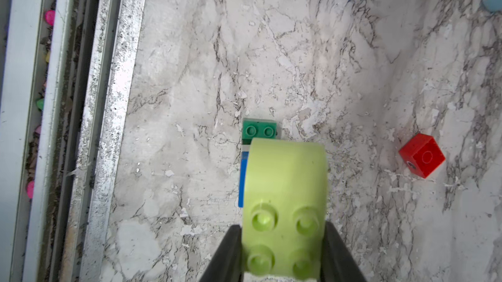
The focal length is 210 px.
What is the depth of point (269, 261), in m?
0.07
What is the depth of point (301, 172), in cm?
7.7
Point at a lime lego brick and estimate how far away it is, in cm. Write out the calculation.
Pixel: (287, 167)
Opposite edges: (244, 205), (325, 212)
Apparent size = sqrt((325 - 244)^2 + (212 - 205)^2) = 81 px
True size: about 3.0 cm
Distance from the camera = focal length * true size / apparent size = 210 * 3.0 / 81 = 7.8 cm
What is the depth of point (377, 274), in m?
0.26
